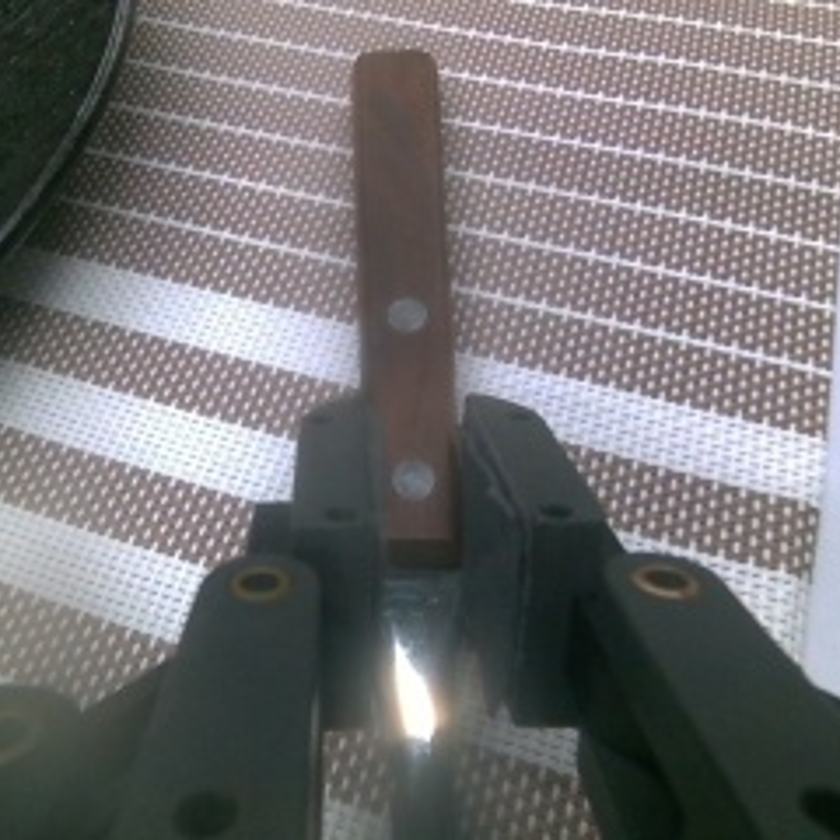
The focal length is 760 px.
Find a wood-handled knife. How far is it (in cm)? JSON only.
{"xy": [400, 264], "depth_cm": 10.3}
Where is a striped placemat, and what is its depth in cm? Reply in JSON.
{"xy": [659, 229], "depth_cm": 12.7}
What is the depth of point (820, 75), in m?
0.141
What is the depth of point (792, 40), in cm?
14.6
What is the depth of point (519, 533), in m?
0.071
